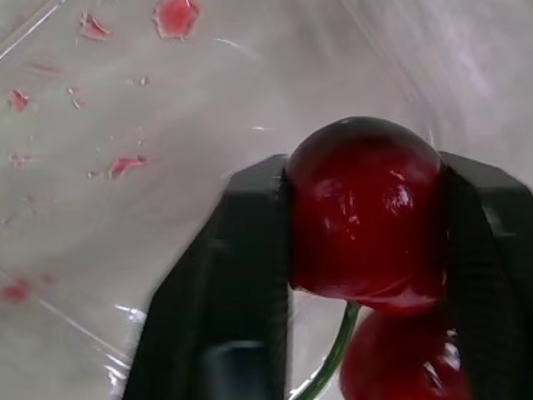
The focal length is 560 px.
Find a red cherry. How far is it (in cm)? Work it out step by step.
Pixel: (368, 232)
Endpoints: (362, 117), (370, 305)
Apparent size = √((370 − 362)² + (305 − 117)²) = 188 px
Physical size ≈ 3.0 cm
Depth = focal length × physical size / apparent size = 560 × 3.0 / 188 = 8.9 cm
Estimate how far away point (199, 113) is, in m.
0.130
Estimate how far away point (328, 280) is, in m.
0.088
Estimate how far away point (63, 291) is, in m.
0.127
